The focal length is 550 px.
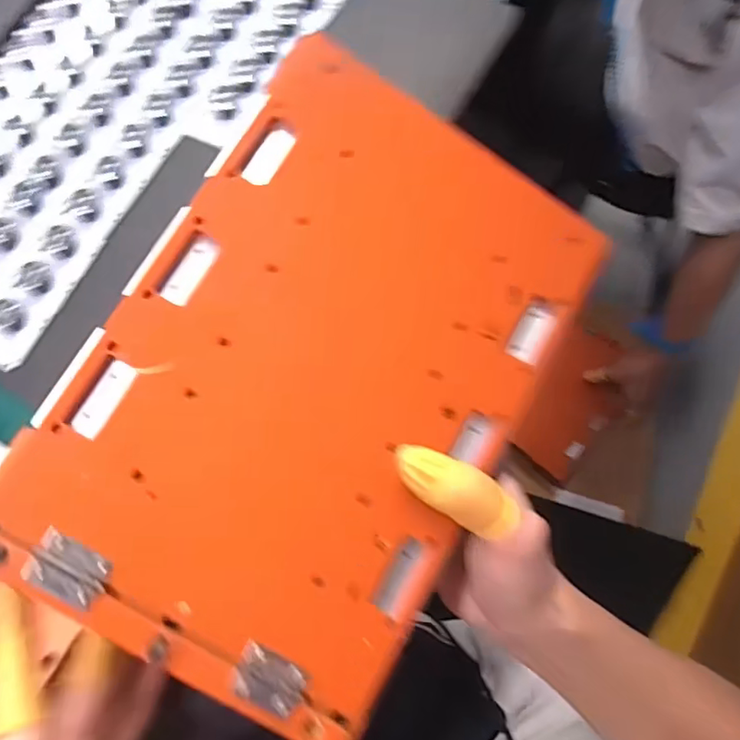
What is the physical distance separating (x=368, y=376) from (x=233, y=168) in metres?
0.101

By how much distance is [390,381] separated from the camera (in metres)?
0.232

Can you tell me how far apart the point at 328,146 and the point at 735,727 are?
0.390m

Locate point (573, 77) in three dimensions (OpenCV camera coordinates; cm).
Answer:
(22.6, -33.1, 68.0)

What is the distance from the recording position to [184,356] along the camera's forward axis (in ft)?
0.680

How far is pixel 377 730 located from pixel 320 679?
0.263m

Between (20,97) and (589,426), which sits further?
(589,426)

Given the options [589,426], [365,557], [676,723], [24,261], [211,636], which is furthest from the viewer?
[589,426]

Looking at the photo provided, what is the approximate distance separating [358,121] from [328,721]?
0.242 metres

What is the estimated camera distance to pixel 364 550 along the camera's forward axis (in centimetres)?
21.7

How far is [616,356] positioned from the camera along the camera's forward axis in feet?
2.989

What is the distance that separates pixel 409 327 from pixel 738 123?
16.51 inches

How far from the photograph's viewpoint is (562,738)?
1.337 feet

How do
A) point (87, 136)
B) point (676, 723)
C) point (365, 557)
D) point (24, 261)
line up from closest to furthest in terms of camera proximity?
1. point (365, 557)
2. point (676, 723)
3. point (24, 261)
4. point (87, 136)

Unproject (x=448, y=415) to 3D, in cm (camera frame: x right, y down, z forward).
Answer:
(3.1, 2.0, 23.7)

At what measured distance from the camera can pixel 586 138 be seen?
28.10 inches

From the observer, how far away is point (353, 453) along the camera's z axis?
22.4 cm

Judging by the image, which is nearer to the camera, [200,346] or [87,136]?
[200,346]

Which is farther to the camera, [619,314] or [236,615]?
[619,314]

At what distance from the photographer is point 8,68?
447mm

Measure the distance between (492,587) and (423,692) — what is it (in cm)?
25.1

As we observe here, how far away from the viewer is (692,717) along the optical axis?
0.332 meters

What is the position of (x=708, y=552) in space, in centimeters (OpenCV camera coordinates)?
(63.9, 35.3, 111.5)
